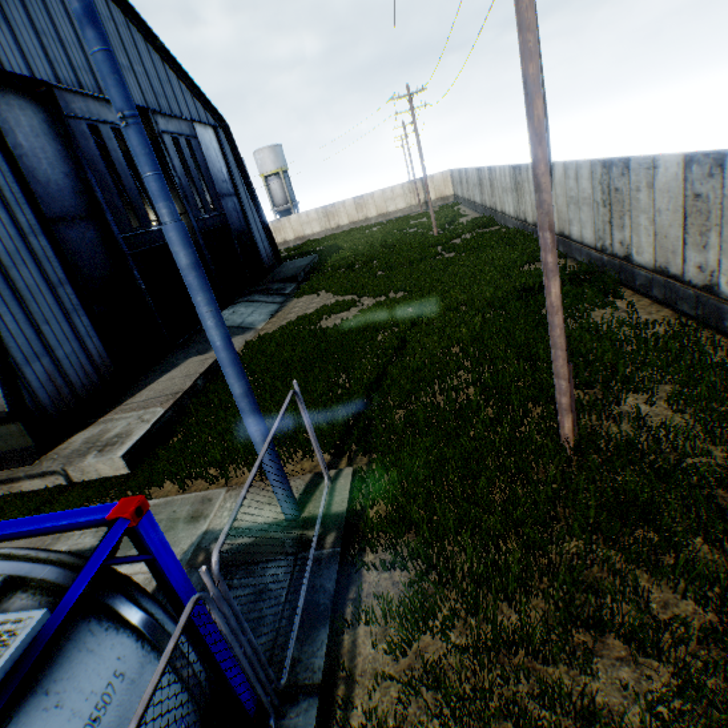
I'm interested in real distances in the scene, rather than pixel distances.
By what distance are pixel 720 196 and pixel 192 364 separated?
51.8ft

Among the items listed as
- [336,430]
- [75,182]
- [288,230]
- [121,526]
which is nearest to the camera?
[121,526]

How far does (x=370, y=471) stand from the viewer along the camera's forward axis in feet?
27.5

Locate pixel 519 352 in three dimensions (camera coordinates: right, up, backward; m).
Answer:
(3.92, 0.31, -10.88)

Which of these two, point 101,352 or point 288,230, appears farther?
point 288,230

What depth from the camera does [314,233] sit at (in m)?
54.5

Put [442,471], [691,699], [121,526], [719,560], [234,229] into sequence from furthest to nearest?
[234,229], [442,471], [719,560], [691,699], [121,526]

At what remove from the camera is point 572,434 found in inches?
284

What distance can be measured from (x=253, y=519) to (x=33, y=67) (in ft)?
57.6

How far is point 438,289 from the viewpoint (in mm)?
18022

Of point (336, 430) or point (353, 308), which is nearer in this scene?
point (336, 430)

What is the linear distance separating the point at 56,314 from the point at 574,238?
61.1 feet

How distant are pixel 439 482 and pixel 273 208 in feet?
193

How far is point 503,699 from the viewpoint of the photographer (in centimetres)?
445

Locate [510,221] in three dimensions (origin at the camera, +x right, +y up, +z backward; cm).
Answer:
(891, 872, -2620)

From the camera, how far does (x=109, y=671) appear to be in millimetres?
3119

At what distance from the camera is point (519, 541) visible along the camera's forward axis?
221 inches

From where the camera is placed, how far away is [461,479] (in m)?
7.20

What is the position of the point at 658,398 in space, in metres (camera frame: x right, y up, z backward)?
(5.53, -0.65, -8.20)

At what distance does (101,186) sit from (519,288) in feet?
54.0

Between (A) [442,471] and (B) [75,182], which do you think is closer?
(A) [442,471]

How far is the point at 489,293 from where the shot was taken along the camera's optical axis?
49.8 feet

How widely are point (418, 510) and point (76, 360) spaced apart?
12545 mm
